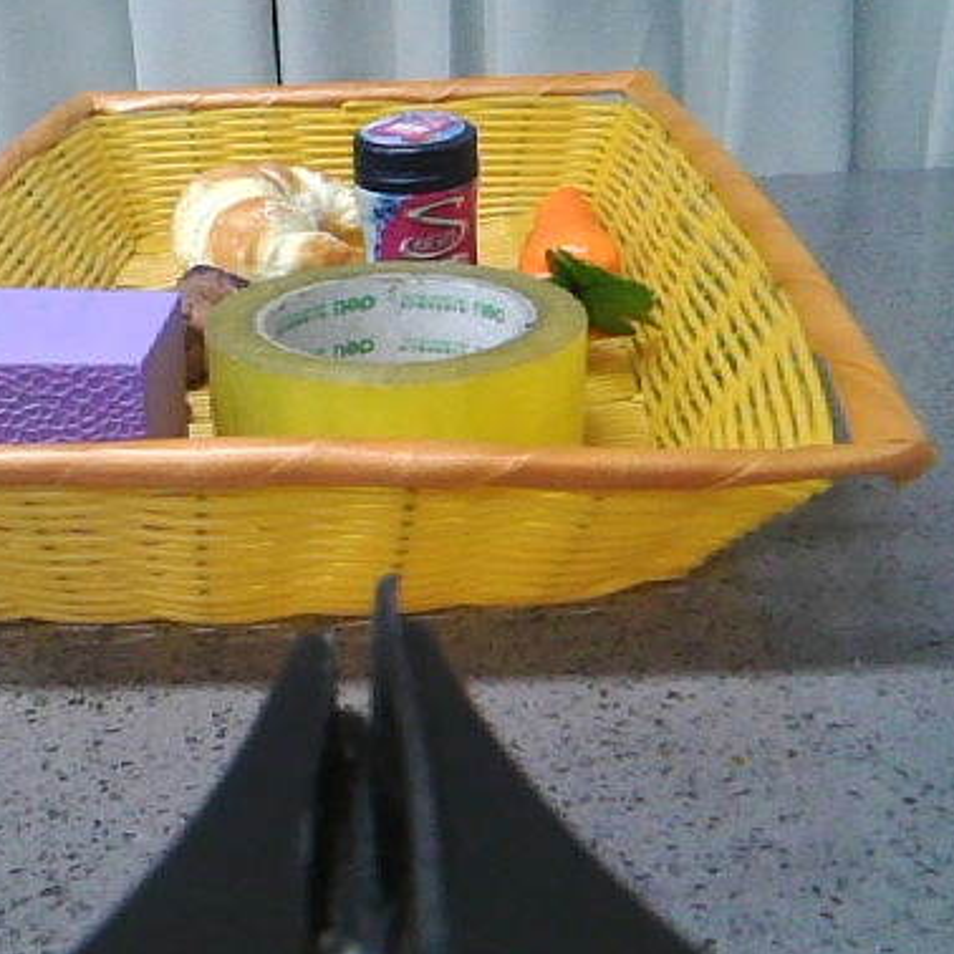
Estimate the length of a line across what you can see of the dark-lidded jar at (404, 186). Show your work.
Actual size ≈ 4.6 cm
Opposite edges: (357, 186), (478, 186)
Size in pixels = 478 - 357 = 121 px
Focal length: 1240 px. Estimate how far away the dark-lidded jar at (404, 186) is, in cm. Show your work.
Depth = focal length * actual size / size in pixels = 1240 * 4.6 / 121 = 47.1 cm
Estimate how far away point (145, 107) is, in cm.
60.7
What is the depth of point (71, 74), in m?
0.766
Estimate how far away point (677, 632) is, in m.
0.303
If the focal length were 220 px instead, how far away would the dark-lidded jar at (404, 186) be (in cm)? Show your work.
Depth = focal length * actual size / size in pixels = 220 * 4.6 / 121 = 8.4 cm
